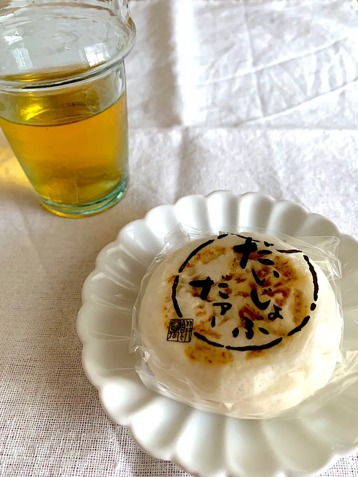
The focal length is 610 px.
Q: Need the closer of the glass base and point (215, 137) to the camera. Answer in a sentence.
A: From the camera's viewpoint, the closer of the glass base and point (215, 137) is the glass base.
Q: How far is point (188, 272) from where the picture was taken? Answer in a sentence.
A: Seen from the camera, point (188, 272) lies at a depth of 0.266 metres.
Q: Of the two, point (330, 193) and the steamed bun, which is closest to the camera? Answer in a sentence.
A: Of point (330, 193) and the steamed bun, the one in front from the camera's view is the steamed bun.
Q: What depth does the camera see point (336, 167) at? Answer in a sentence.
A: The depth of point (336, 167) is 0.377 metres.
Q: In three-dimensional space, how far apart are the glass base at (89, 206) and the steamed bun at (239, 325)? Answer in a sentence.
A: The glass base at (89, 206) and the steamed bun at (239, 325) are 0.136 metres apart.
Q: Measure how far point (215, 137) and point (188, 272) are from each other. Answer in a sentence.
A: The straight-line distance between point (215, 137) and point (188, 272) is 0.161 metres.
